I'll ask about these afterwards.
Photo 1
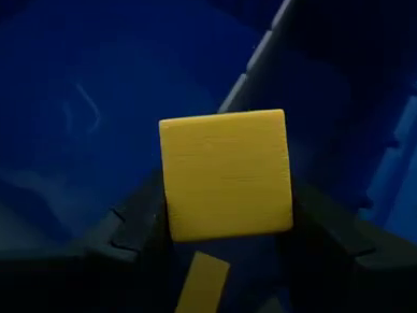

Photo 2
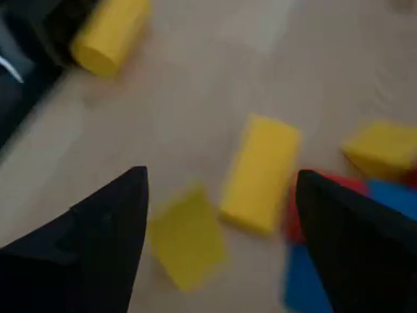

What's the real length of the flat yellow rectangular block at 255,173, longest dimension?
roughly 63 millimeters

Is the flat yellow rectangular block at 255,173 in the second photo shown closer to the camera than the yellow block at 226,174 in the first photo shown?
no

